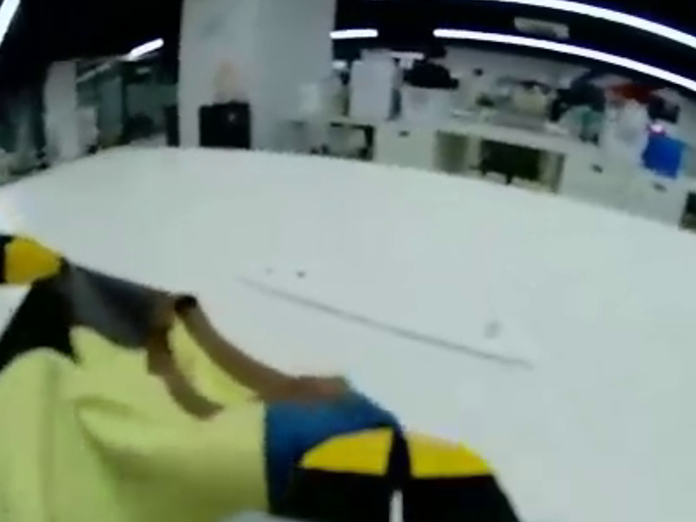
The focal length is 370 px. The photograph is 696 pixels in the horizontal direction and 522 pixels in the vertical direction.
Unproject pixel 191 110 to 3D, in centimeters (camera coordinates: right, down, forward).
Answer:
(-143.3, -132.0, 286.5)

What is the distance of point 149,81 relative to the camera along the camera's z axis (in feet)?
12.78

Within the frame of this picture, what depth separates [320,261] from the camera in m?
0.42

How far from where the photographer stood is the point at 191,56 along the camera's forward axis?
2702 millimetres

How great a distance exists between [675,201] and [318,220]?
7.044ft

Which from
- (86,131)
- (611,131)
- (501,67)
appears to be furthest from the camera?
(501,67)

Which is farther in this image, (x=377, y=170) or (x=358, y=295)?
(x=377, y=170)

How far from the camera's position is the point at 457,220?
54.9 centimetres

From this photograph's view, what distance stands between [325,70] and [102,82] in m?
3.30

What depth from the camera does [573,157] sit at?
1741 mm

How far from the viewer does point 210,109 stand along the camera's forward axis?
242.3 centimetres

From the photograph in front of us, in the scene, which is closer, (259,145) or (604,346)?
(604,346)

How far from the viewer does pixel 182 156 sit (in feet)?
3.53

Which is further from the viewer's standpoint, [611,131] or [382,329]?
[611,131]

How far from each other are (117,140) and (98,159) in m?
3.94

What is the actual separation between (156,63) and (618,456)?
17.163 ft

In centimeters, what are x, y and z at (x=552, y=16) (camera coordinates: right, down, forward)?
(289.2, -364.6, 387.4)

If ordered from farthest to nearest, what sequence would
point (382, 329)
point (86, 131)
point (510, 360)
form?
point (86, 131) → point (382, 329) → point (510, 360)

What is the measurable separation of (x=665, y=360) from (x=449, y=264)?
0.874 ft

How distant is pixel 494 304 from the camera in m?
0.34

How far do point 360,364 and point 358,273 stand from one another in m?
0.14

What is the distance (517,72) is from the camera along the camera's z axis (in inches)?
168.15

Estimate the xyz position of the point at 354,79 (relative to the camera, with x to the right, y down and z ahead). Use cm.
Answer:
(2.3, -121.4, 224.0)
